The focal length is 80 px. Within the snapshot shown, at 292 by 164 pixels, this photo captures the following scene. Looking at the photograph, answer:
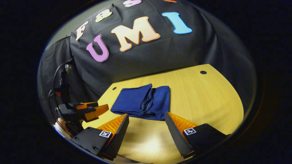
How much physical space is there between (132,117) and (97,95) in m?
0.989

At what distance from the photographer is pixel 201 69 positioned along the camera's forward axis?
0.500 metres

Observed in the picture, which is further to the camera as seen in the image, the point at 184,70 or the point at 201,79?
the point at 184,70

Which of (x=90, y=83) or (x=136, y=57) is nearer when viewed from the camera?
(x=136, y=57)

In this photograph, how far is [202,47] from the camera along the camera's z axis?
0.438 m

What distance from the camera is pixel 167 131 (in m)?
0.234

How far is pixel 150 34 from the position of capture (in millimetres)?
459

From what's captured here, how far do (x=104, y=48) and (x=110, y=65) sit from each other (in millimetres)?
233

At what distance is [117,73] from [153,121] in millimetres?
658

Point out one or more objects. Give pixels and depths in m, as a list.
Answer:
- jeans (161, 102): 0.362 m

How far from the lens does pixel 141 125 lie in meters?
0.297

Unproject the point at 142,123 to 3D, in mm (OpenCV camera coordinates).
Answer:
(-18, 221, 305)

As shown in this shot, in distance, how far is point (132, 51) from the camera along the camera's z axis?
57.8cm

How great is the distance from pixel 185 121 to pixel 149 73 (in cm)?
64.2

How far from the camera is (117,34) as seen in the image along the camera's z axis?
468mm

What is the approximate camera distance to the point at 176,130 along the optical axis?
0.080 m

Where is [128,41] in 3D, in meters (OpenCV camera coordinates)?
(-0.154, -0.416, 0.512)

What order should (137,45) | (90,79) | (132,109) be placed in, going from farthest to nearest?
(90,79)
(137,45)
(132,109)
